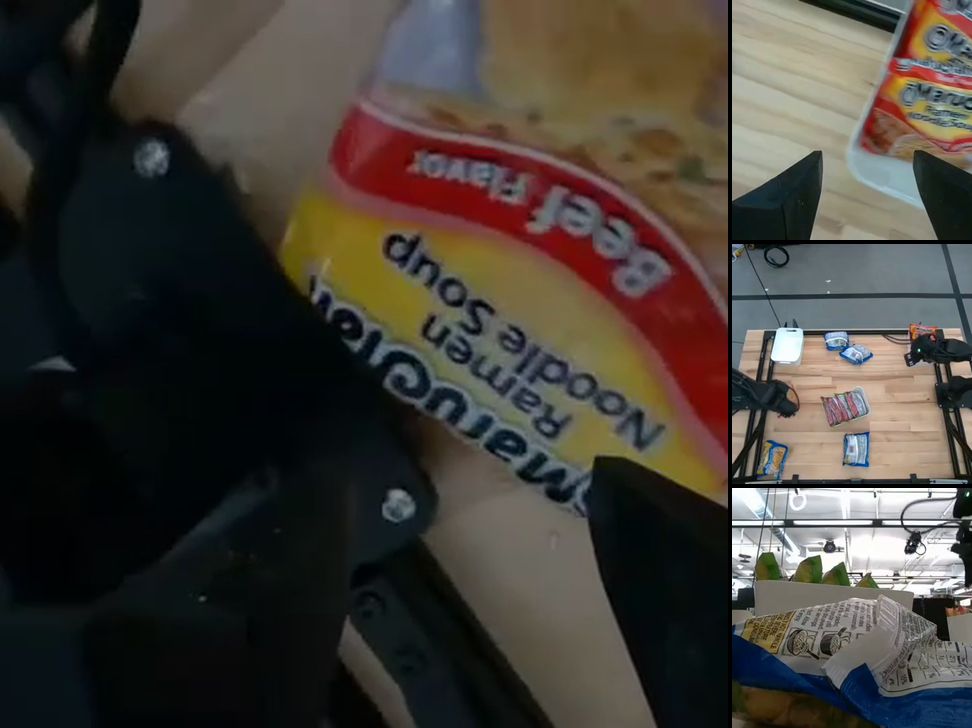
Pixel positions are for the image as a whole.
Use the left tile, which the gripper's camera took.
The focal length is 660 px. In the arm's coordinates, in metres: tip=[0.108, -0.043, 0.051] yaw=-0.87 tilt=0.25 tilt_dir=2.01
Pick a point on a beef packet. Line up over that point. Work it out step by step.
Beef packet: at (656, 264)
Spot straight below the gripper: (508, 409)
Gap right in the picture ≈ 0.028 m
Gap up in the picture ≈ 0.034 m
Picture right, in the arm's axes = (cos(yaw), sin(yaw)) = (cos(-0.87), sin(-0.87)) = (0.645, -0.764)
Picture up, in the arm's axes = (-sin(yaw), cos(yaw)) = (0.764, 0.645)
Move = gap right × picture right + gap up × picture up = 0.028 × (0.645, -0.764) + 0.034 × (0.764, 0.645) = (0.044, 0.001) m
Target = tip + move = (0.108, -0.043) + (0.044, 0.001) = (0.152, -0.042) m
Distance to move = √(0.044² + 0.001²) = 0.044 m
Lined up before moving (within 0.02 m)? 0.044 ≥ 0.02, so no
